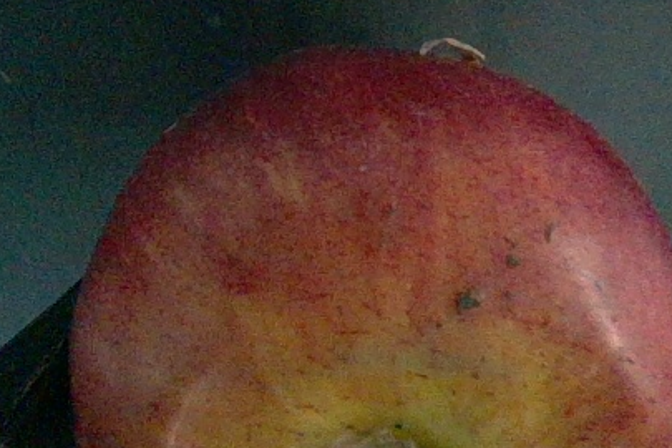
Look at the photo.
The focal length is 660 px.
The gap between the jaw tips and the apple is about 4.3 cm.
